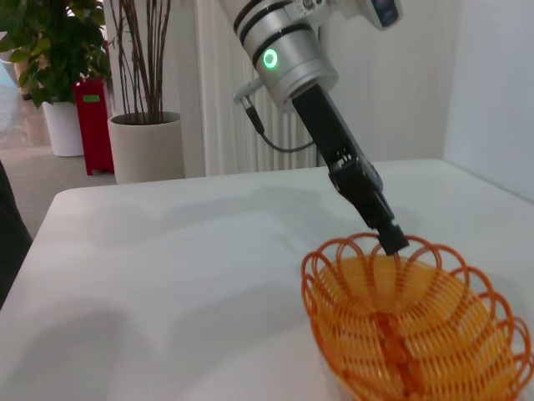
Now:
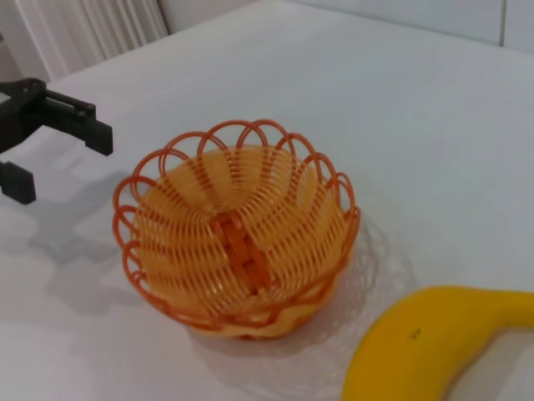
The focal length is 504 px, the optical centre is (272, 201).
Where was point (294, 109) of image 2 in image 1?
[457, 243]
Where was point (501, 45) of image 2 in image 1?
out of view
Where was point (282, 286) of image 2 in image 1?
[434, 398]
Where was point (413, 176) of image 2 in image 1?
out of view
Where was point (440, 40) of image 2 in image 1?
out of view
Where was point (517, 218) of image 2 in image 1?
out of view
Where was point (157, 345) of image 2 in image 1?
out of view
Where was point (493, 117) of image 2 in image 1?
out of view
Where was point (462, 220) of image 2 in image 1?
out of view
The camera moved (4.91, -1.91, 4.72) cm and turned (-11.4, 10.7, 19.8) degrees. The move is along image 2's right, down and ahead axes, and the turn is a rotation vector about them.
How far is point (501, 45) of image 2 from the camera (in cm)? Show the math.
Match in image 1: out of view, so can't triangulate
Estimated depth ≈ 44.5 cm
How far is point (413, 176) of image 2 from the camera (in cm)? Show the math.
Match in image 1: out of view, so can't triangulate
Estimated depth ≈ 31.6 cm
